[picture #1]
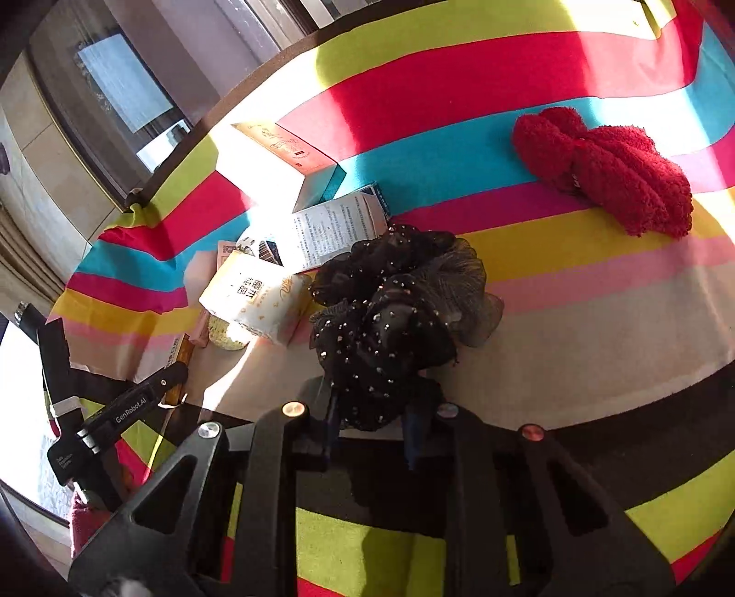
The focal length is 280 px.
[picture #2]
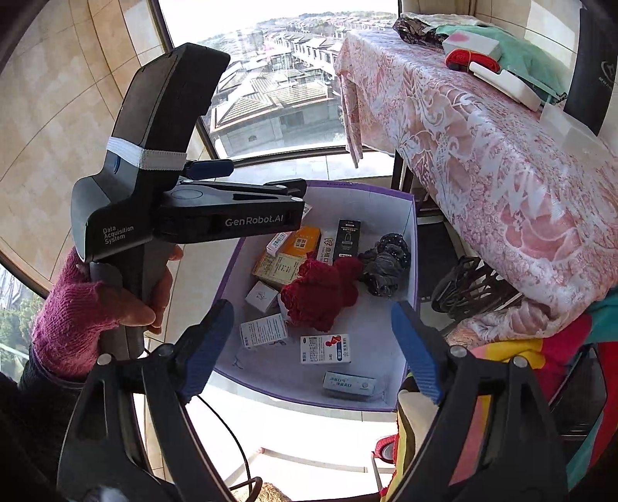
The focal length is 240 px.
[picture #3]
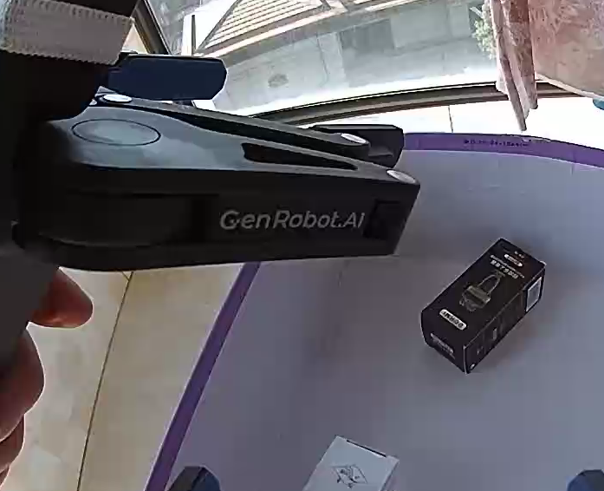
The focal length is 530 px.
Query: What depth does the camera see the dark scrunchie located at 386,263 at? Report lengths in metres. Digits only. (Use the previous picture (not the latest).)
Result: 0.315
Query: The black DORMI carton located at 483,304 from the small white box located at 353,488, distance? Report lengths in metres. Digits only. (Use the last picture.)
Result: 0.138
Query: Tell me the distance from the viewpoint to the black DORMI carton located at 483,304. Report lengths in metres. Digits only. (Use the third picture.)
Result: 0.312
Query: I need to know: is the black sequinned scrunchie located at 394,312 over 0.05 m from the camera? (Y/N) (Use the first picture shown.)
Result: Y
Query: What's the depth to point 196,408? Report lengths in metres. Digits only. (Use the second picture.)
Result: 0.624
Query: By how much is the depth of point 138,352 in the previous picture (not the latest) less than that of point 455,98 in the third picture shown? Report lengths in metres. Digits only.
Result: 0.936
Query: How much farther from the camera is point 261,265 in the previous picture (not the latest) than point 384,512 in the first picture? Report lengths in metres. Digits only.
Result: 0.269
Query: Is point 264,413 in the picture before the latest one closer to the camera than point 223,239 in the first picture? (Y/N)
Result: N
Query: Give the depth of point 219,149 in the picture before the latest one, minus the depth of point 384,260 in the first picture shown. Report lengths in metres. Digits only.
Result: 0.995
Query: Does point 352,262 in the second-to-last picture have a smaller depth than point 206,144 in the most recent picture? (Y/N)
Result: N
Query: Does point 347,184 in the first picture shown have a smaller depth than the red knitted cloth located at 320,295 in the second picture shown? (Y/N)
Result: Y
